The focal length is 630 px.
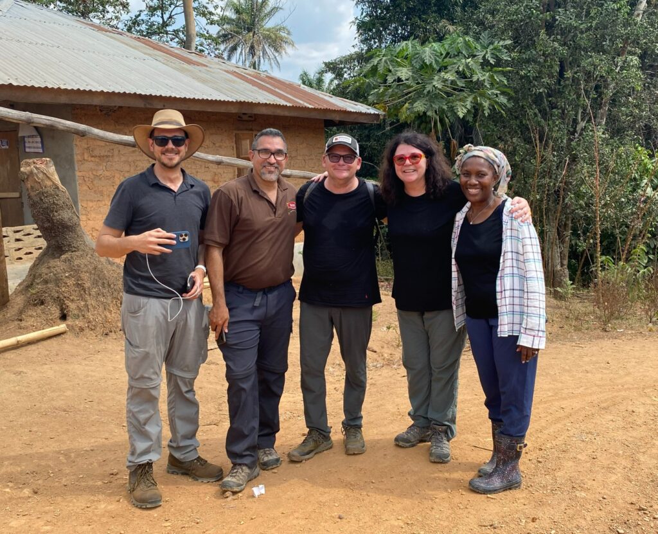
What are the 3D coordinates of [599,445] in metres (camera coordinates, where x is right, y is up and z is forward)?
(1.69, -1.11, 3.92)

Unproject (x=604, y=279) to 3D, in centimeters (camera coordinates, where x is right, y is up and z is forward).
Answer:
(344, -15, 781)

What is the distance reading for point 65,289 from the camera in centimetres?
673

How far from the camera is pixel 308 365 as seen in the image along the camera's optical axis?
3.80 m

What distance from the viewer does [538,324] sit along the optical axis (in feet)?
10.2

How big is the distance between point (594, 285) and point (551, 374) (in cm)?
358

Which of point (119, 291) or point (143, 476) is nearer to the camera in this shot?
point (143, 476)

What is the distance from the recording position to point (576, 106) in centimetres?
1070

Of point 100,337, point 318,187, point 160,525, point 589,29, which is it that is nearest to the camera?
point 160,525

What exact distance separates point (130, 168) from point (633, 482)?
7.12 meters

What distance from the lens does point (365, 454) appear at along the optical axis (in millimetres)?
3875

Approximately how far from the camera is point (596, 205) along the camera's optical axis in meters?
8.23

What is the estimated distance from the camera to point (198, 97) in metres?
8.38

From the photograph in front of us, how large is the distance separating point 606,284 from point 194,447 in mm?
5924

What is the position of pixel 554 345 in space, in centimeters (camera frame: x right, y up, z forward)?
(247, -86, 687)

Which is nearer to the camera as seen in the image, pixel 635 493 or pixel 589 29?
pixel 635 493

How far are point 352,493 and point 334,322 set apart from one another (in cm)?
97

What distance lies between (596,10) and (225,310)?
9722 millimetres

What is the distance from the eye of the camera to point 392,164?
361 centimetres

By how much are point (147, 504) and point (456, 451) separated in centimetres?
184

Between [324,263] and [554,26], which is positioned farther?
[554,26]

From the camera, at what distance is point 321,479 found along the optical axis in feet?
11.7

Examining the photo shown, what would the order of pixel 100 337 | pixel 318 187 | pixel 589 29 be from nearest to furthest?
pixel 318 187
pixel 100 337
pixel 589 29
